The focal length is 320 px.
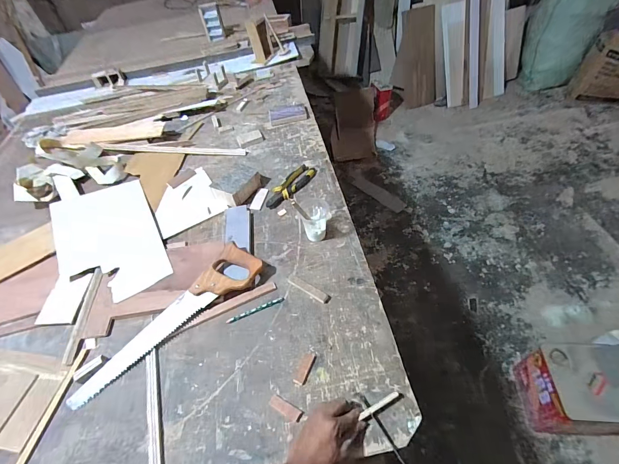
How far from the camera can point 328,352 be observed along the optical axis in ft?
1.988

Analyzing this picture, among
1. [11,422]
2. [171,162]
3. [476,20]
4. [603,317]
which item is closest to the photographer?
[11,422]

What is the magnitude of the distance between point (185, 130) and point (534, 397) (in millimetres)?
1567

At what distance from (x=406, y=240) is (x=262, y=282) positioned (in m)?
1.214

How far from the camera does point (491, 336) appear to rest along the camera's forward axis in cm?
138.0

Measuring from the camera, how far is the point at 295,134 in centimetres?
105.4

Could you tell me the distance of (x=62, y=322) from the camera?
69.6 centimetres

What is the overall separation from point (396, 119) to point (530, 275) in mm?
1450

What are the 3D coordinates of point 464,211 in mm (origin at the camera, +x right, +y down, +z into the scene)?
(885, -117, 1814)

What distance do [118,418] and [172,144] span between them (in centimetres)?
82.0

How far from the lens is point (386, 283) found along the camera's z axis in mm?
1584

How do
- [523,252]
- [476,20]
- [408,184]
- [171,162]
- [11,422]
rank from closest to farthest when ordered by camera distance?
[11,422], [171,162], [523,252], [408,184], [476,20]

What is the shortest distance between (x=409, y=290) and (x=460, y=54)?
188.4cm

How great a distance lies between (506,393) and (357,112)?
5.939 feet

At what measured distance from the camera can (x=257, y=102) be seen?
1218mm

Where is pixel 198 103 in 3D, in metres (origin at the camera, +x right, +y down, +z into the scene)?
(-0.425, -0.491, 1.217)

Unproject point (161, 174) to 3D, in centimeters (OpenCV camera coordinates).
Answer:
(-44.9, -17.5, 96.8)

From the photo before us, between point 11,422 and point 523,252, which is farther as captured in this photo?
point 523,252

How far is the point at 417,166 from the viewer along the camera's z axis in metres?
2.107

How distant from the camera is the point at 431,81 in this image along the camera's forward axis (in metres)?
2.458

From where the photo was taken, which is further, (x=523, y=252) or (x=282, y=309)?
(x=523, y=252)

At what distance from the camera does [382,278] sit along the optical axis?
160.4 cm

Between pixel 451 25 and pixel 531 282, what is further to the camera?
pixel 451 25
